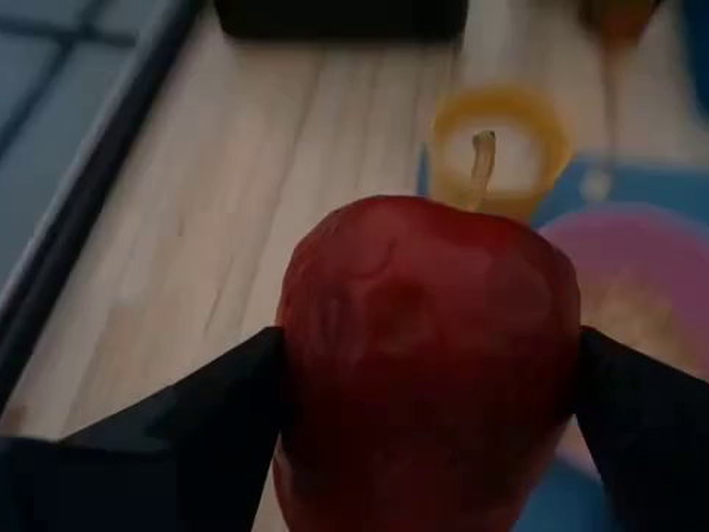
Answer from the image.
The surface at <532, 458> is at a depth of 3.5 inches.
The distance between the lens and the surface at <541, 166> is 10.9 inches.
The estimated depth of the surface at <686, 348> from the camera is 10.4 inches.
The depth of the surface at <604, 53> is 16.5 inches.
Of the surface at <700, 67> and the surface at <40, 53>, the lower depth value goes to the surface at <700, 67>.
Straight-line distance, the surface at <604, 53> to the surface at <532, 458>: 17.6 inches.
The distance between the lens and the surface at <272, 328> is 4.1 inches.
